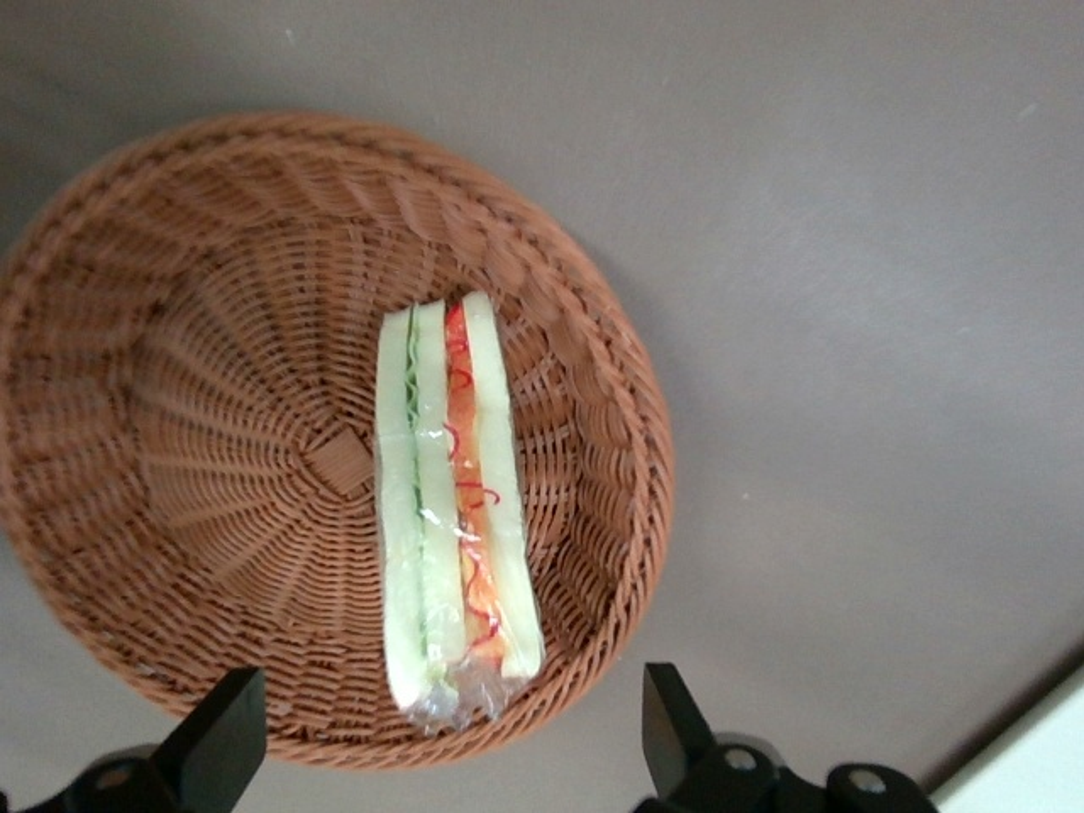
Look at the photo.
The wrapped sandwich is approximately 2 inches in width.
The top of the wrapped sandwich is 5 inches above the work surface.
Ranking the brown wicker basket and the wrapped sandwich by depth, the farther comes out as the brown wicker basket.
